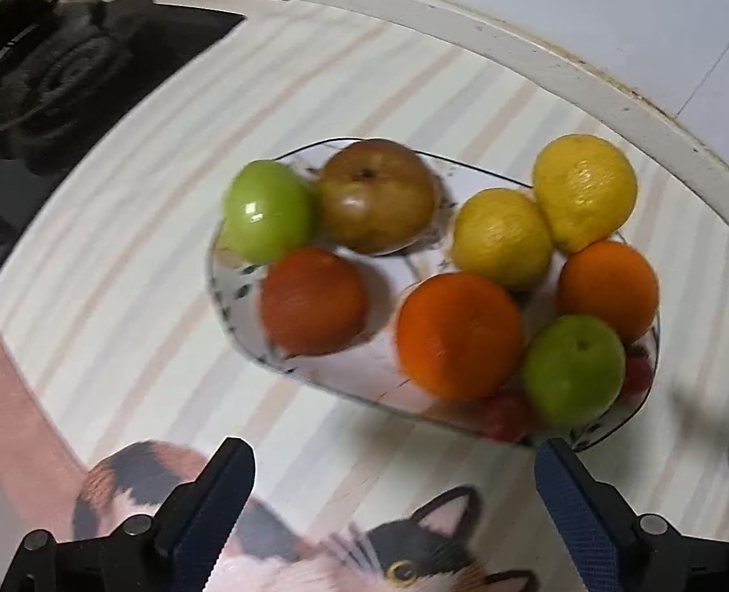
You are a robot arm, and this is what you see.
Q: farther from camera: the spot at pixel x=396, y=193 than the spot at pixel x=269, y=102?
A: no
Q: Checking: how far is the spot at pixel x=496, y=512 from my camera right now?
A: around 191 mm
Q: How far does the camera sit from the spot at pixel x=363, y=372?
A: around 208 mm
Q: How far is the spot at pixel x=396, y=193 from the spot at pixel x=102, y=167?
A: around 282 mm
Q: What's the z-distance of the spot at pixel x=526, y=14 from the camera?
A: around 265 mm
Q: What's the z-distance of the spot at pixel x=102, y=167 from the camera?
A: around 294 mm
